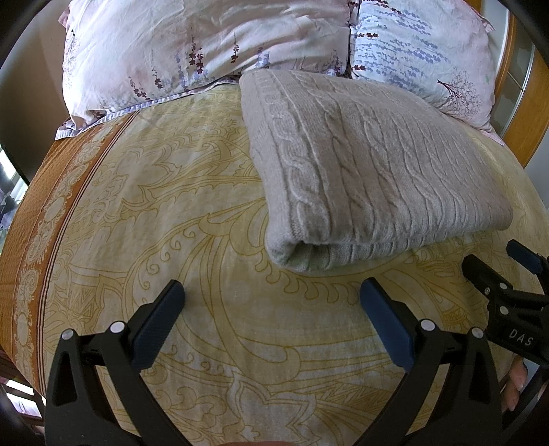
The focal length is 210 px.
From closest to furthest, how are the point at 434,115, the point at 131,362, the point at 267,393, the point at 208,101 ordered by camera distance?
the point at 131,362 < the point at 267,393 < the point at 434,115 < the point at 208,101

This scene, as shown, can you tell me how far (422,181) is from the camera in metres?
0.105

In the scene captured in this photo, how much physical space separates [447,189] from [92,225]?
0.893ft

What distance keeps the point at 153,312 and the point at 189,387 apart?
0.047 m

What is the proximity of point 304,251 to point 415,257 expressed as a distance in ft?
0.283

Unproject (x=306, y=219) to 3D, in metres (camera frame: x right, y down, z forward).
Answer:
(0.012, -0.002, 0.078)

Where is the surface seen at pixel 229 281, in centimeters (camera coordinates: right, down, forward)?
(-2.5, 3.2, 11.4)

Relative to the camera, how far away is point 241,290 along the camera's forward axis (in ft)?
0.364

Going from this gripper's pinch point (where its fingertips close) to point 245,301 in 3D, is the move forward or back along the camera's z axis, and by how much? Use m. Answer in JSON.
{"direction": "back", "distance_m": 0.023}

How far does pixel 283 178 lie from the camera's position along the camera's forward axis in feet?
0.288

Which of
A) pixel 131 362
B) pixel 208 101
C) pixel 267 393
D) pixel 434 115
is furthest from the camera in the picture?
pixel 208 101

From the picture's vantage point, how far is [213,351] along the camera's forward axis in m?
0.091

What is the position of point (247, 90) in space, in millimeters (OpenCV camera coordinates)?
(-23, -115, 154)

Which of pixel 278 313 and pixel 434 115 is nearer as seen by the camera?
pixel 278 313

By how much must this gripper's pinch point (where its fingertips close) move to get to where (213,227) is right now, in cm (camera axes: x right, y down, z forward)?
(-3.9, -3.3, 0.3)

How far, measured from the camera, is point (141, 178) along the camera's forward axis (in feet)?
0.527

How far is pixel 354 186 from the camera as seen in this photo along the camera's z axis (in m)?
0.094

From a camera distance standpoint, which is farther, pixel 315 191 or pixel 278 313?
pixel 278 313

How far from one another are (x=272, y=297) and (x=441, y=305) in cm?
11.4

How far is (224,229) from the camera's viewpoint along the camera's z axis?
13.3cm

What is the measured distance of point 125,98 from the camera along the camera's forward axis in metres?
0.226

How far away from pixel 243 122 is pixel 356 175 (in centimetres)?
15.2

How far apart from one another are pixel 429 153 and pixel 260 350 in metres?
0.167

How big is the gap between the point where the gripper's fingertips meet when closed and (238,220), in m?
0.044

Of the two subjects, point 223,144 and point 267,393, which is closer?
point 267,393

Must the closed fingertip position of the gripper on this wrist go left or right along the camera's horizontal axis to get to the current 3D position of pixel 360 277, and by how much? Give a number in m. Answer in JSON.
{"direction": "right", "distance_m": 0.052}

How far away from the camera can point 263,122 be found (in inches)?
4.31
